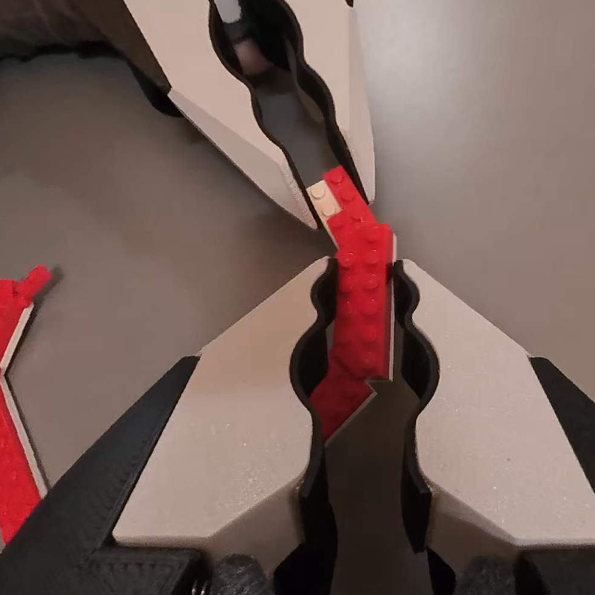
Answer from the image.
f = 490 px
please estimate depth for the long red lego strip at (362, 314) ~143 mm
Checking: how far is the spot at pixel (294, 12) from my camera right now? ~163 mm
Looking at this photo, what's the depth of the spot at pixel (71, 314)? ~233 mm
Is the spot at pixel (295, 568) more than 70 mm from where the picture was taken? yes
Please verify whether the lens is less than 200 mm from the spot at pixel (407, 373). yes
